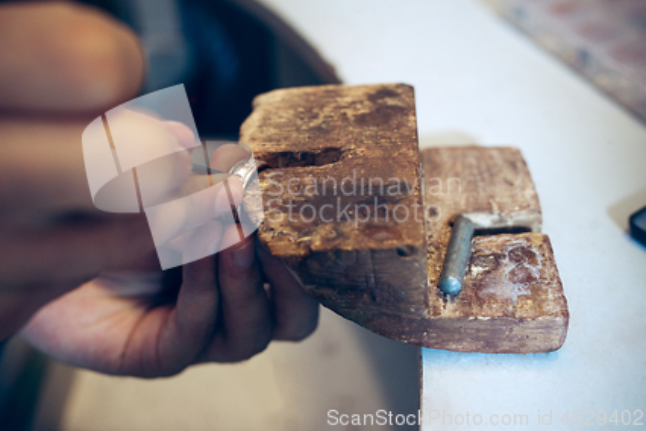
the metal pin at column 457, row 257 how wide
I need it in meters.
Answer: 0.007
